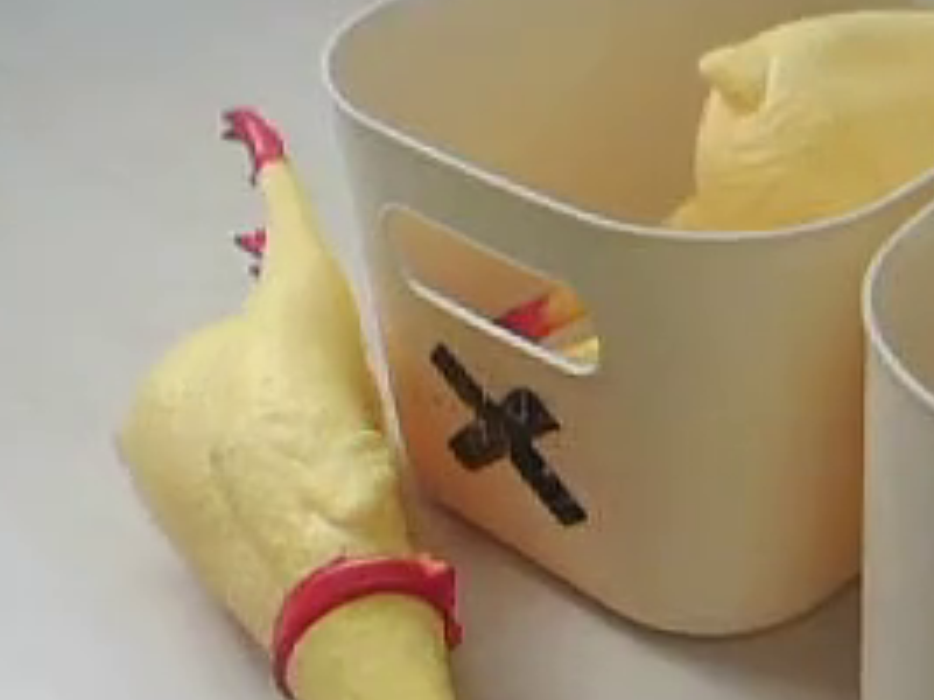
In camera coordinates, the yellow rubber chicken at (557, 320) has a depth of 46 cm.
